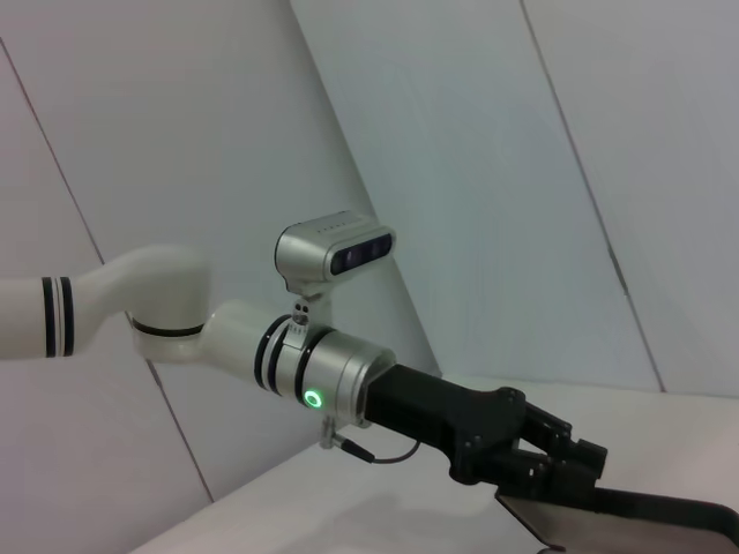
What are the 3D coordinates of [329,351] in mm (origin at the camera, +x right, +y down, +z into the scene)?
(-35, 53, 508)

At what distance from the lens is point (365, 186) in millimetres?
997

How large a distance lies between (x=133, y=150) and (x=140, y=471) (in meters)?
0.408

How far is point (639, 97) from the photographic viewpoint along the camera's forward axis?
0.632 meters

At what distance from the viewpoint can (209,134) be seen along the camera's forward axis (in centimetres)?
95.2

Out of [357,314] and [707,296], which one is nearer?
[707,296]

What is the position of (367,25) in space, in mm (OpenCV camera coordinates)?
(-11, -297, 826)

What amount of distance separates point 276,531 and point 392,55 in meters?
0.546

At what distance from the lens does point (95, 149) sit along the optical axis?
2.924 feet

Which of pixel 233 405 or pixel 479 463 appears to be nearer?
pixel 479 463

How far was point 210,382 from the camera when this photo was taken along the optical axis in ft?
3.081

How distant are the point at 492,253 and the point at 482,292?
6.5cm

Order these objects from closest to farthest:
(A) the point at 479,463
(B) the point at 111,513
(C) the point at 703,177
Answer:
1. (A) the point at 479,463
2. (C) the point at 703,177
3. (B) the point at 111,513

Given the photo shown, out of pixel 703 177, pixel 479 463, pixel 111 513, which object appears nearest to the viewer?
pixel 479 463

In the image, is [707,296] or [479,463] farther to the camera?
[707,296]

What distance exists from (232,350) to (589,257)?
389 mm

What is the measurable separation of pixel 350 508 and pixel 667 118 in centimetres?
48.8

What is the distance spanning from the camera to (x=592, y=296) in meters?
0.737

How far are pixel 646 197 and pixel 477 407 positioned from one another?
31.0cm

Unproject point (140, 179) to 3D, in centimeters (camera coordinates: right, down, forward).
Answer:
(-30.9, -13.0, 91.5)

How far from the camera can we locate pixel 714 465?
1.934ft

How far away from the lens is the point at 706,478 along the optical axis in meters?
0.578

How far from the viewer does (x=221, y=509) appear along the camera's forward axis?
0.861 meters
